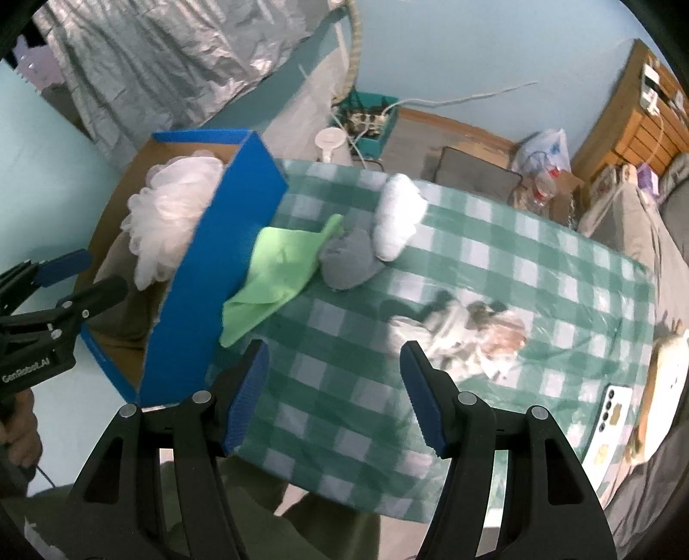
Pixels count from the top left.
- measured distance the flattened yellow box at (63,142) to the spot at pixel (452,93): Flattened yellow box not found
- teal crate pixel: (373,125)
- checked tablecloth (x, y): (344,366)
